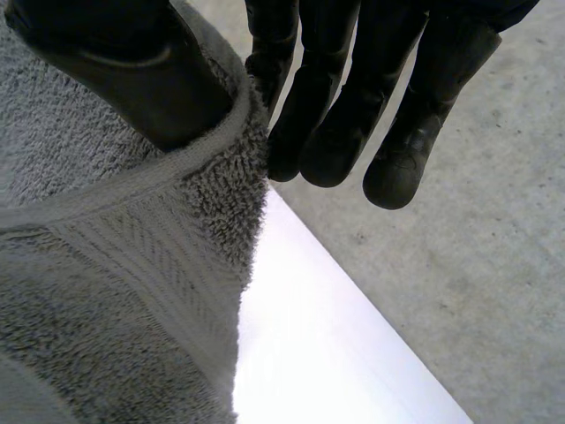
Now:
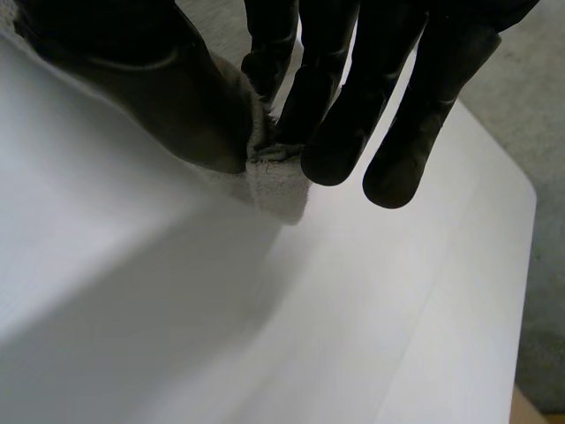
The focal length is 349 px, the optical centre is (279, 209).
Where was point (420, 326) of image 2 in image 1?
out of view
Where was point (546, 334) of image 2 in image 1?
out of view
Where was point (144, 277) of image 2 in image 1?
out of view
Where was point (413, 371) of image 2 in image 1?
out of view
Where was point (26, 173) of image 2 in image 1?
out of view
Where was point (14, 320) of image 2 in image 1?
out of view
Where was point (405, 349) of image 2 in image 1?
out of view
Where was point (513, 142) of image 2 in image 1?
[458, 388]
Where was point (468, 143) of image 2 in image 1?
[419, 403]
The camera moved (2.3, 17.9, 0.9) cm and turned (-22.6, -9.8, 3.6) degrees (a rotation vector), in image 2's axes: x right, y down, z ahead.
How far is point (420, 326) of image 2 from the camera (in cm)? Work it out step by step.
Match in image 1: out of view, so can't triangulate
Depth by eye ≈ 31.4 cm
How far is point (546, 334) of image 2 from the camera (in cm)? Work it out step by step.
Match in image 1: out of view, so can't triangulate
Depth by eye ≈ 80.8 cm
